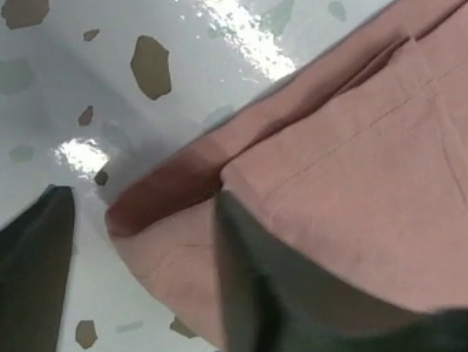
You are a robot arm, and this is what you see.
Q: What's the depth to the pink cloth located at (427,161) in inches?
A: 8.3 in.
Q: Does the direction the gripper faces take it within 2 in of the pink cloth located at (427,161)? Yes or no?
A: No.
